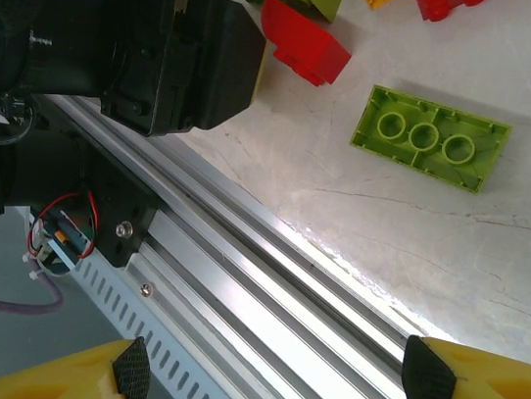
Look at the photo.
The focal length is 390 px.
Width-wise, the red block near (305,47) comes in at 2.4 centimeters.
End to end, the red block near (305,47) spans about 5.2 centimeters.
The depth at the red block near (305,47) is 19.5 centimeters.
